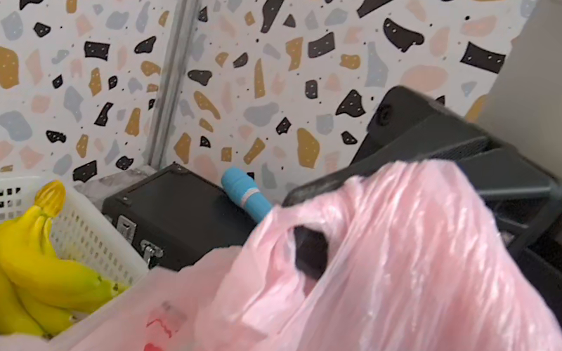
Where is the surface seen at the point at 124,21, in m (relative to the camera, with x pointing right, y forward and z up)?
(-0.245, 0.740, 0.217)

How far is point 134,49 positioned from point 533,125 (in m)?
0.713

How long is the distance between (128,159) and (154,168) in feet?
0.196

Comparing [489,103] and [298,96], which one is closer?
[489,103]

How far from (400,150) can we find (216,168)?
75.9cm

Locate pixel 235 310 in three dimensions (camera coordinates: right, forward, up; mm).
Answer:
(-10, 101, -28)

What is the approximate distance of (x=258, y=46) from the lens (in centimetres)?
82.1

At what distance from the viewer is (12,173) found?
520 millimetres

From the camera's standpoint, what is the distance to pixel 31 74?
62.1cm

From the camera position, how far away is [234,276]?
0.347 feet

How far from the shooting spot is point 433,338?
0.111 m

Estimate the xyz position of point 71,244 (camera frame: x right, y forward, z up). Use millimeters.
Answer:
(-248, 519, -75)

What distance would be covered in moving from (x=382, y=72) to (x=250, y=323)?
2.259 ft

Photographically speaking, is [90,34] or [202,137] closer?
[90,34]

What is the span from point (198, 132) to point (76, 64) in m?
0.267

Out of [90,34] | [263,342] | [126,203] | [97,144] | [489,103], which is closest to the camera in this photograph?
[263,342]

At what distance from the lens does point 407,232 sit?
0.392 ft

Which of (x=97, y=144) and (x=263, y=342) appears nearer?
(x=263, y=342)

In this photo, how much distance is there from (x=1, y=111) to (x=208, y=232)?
12.53 inches

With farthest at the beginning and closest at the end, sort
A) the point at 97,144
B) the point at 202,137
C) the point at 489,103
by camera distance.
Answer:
the point at 202,137 > the point at 97,144 > the point at 489,103

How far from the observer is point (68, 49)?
2.180 feet

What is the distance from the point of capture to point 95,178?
2.656 ft

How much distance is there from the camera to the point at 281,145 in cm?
83.5
